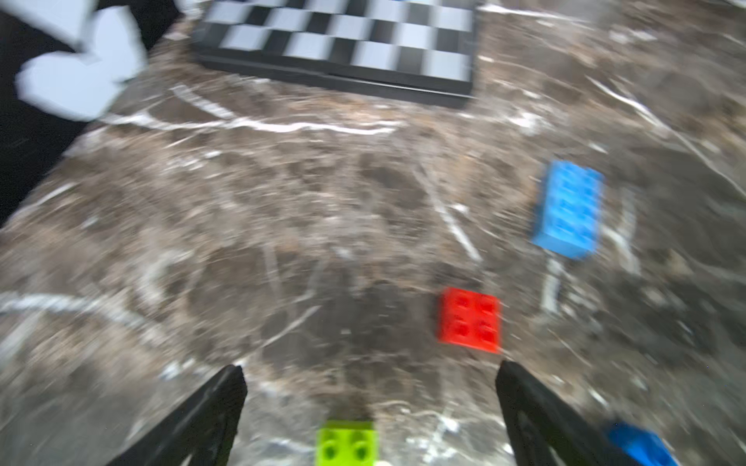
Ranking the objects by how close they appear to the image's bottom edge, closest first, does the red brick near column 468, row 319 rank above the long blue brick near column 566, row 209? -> yes
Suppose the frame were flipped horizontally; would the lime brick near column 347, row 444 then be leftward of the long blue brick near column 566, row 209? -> no
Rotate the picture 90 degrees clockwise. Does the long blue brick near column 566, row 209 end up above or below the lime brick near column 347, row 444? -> below
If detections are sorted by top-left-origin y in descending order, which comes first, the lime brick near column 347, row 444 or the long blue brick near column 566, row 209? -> the lime brick
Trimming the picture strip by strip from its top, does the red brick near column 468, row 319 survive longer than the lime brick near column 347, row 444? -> no
